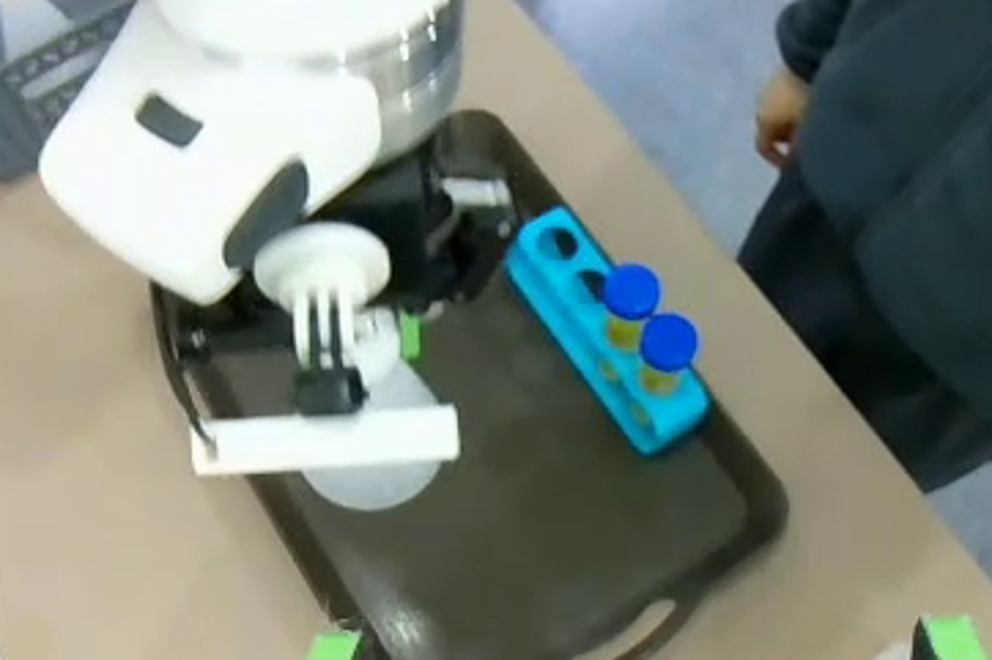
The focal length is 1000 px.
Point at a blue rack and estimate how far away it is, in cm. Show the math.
Location: (557, 267)
Opposite edges: (523, 226), (683, 434)
Size in the image = sqrt((683 - 523)^2 + (434 - 226)^2) = 262 px
Physical size: about 17.4 cm
Depth = focal length * physical size / size in the image = 1000 * 17.4 / 262 = 66.4 cm
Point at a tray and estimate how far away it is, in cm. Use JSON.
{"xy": [557, 551], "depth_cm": 63.1}
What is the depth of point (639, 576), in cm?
63.1
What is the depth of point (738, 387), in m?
0.693
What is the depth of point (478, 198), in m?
0.392
